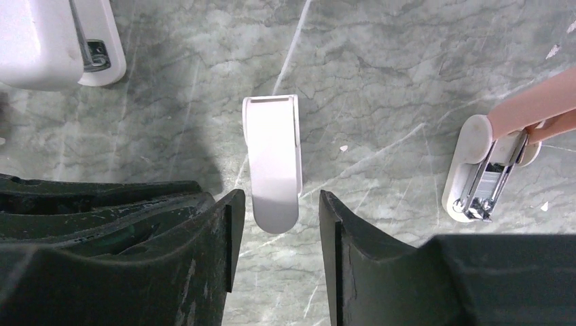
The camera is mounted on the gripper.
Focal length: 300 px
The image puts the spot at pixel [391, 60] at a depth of 15.4 centimeters.
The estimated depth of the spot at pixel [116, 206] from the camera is 13.3 centimeters.
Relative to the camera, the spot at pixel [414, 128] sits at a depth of 16.7 centimeters.
